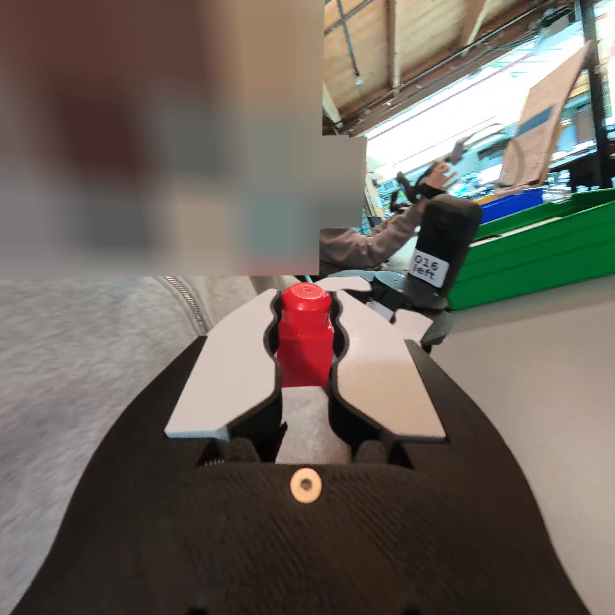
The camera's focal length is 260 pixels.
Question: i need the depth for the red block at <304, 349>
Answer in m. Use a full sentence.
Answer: The image puts the red block at <304, 349> at a depth of 0.139 metres.

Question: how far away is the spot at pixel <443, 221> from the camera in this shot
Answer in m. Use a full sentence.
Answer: Relative to the camera, the spot at pixel <443, 221> sits at a depth of 0.217 metres.

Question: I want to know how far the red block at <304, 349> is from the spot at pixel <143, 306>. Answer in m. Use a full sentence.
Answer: The Euclidean distance from the red block at <304, 349> to the spot at pixel <143, 306> measures 0.144 metres.

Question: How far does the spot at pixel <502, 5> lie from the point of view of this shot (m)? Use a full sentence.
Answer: Seen from the camera, the spot at pixel <502, 5> lies at a depth of 4.193 metres.

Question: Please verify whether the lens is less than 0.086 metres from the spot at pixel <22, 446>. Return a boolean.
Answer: False

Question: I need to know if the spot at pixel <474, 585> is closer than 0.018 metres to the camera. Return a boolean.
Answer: False

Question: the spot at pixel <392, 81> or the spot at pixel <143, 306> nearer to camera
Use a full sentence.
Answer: Between the spot at pixel <392, 81> and the spot at pixel <143, 306>, the lens is nearest to the spot at pixel <143, 306>.

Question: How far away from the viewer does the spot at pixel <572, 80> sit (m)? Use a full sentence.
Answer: Seen from the camera, the spot at pixel <572, 80> lies at a depth of 0.881 metres.

